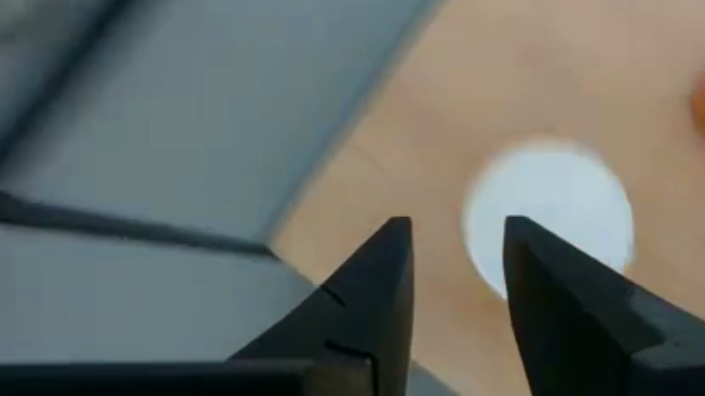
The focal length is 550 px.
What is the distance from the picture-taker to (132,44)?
1.038 feet

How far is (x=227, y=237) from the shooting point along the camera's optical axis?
0.940 feet

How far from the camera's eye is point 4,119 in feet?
1.083

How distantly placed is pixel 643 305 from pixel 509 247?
0.101ft

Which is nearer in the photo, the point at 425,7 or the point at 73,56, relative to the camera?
the point at 425,7

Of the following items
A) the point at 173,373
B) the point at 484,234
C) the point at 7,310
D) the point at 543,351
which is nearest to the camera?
the point at 173,373

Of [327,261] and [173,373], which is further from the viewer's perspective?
[327,261]

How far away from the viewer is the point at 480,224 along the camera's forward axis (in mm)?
150

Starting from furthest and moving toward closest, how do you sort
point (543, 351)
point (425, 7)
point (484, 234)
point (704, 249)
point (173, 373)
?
1. point (425, 7)
2. point (704, 249)
3. point (484, 234)
4. point (543, 351)
5. point (173, 373)

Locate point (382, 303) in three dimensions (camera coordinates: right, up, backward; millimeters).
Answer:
(4, -14, -73)

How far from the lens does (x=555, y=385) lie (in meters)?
0.079

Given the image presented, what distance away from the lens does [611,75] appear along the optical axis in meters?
0.206

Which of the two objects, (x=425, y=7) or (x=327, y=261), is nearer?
(x=327, y=261)

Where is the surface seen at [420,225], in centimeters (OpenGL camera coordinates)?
(2.7, -1.1, -21.9)

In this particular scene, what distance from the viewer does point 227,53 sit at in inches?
11.86

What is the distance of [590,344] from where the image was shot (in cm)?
6.6

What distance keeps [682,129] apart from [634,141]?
1.8 centimetres

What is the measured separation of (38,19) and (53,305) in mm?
164

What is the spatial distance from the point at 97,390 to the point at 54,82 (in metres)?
0.334

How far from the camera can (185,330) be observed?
0.936 ft

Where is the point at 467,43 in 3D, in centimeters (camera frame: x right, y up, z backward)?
(4.8, 6.4, -22.2)

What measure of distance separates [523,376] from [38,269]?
0.828ft

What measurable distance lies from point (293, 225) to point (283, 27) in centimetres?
12.1
